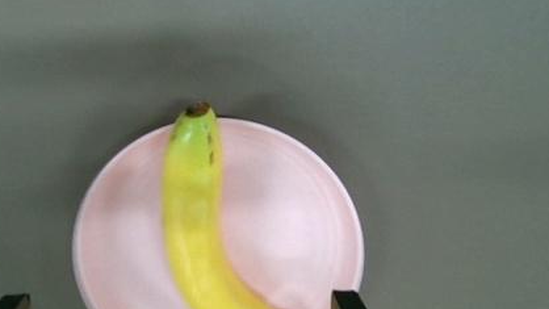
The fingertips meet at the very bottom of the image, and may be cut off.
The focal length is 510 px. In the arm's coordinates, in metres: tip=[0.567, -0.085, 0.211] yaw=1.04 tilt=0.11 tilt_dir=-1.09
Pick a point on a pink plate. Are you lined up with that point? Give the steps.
Pink plate: pixel (292, 225)
Going straight down, the gripper lands at: (209, 154)
Offset right in the picture ≈ 0.057 m
Offset up in the picture ≈ -0.062 m
Picture right, in the arm's axes = (cos(yaw), sin(yaw)) = (cos(1.04), sin(1.04)) = (0.506, 0.862)
Picture up, in the arm's axes = (-sin(yaw), cos(yaw)) = (-0.862, 0.506)
Move = offset right × picture right + offset up × picture up = 0.057 × (0.506, 0.862) + (-0.062) × (-0.862, 0.506) = (0.082, 0.018) m
Target = tip + move = (0.567, -0.085) + (0.082, 0.018) = (0.649, -0.067) m
Length of the move = √(0.082² + 0.018²) = 0.084 m
Lined up (within 0.02 m)? 0.084 ≥ 0.02, so no
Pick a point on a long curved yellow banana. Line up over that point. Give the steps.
Long curved yellow banana: pixel (213, 289)
Going straight down, the gripper lands at: (209, 154)
Offset right in the picture ≈ 0.000 m
Offset up in the picture ≈ -0.097 m
Picture right, in the arm's axes = (cos(yaw), sin(yaw)) = (cos(1.04), sin(1.04)) = (0.506, 0.862)
Picture up, in the arm's axes = (-sin(yaw), cos(yaw)) = (-0.862, 0.506)
Move = offset right × picture right + offset up × picture up = 0.000 × (0.506, 0.862) + (-0.097) × (-0.862, 0.506) = (0.084, -0.049) m
Target = tip + move = (0.567, -0.085) + (0.084, -0.049) = (0.651, -0.134) m
Length of the move = √(0.084² + (-0.049)²) = 0.097 m
Lined up to begin with (within 0.02 m)? 0.097 ≥ 0.02, so no
